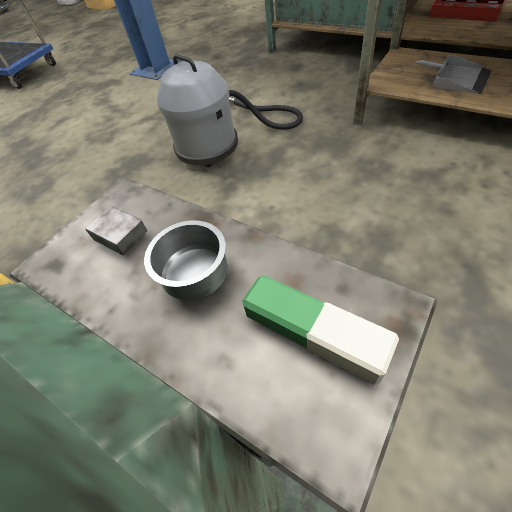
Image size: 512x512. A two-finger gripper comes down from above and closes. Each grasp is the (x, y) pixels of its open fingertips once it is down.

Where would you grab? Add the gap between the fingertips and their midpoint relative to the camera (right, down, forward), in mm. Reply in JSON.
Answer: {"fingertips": [[97, 253], [138, 214]], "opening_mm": 63, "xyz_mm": [-154, -26, 368]}

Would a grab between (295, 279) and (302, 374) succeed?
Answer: Yes

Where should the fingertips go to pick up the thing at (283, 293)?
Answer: [[298, 359], [328, 301]]

